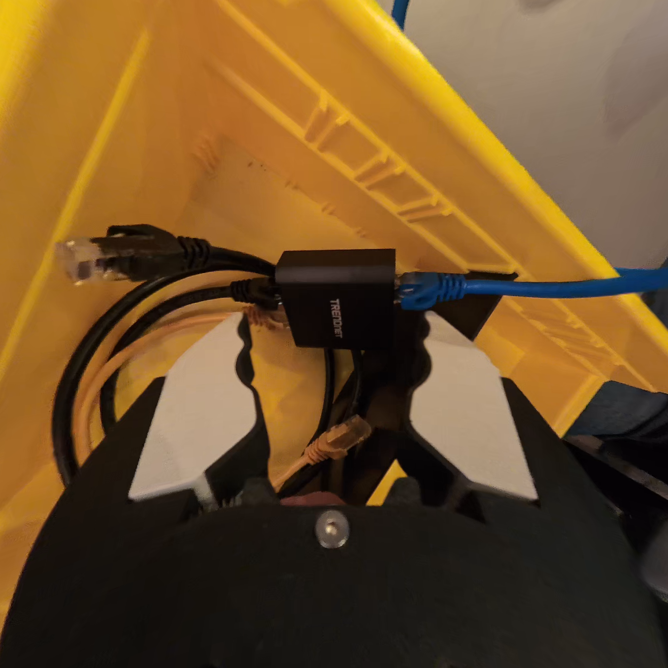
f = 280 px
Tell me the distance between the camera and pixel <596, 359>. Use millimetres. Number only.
167
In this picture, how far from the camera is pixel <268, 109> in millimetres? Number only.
99
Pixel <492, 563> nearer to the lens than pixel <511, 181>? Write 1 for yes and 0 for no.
1
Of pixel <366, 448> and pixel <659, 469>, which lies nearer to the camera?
pixel <366, 448>
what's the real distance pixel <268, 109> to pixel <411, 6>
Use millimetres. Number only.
118
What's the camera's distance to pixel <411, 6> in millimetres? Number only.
144
